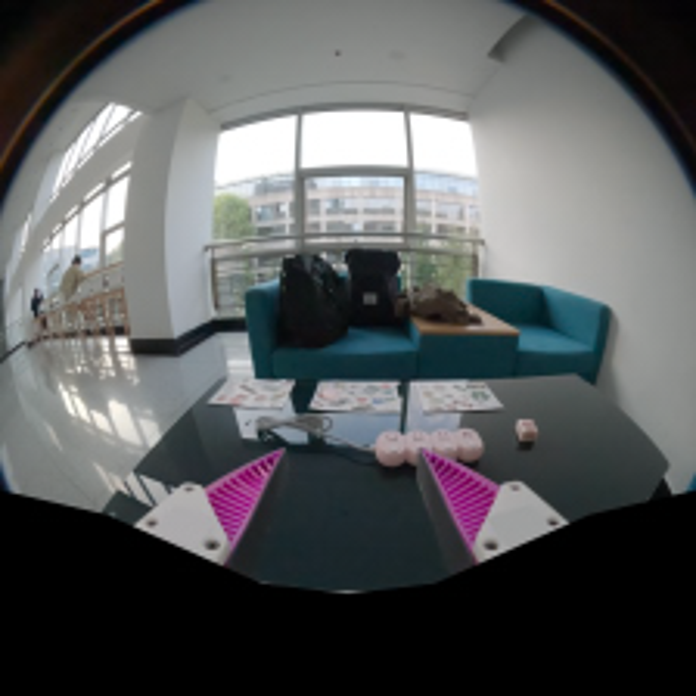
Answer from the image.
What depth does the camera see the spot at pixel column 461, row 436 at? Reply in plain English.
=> That's 0.45 meters.
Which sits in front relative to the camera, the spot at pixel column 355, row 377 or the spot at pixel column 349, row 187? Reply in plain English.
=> The spot at pixel column 355, row 377 is closer to the camera.
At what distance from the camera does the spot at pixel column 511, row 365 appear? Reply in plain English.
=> I'd say 1.04 meters.
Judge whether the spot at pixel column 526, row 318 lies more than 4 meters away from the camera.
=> no
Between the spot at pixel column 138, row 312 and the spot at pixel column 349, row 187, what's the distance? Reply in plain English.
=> It's about 2.86 meters.
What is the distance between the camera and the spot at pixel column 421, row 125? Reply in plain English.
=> Maybe 2.41 meters.
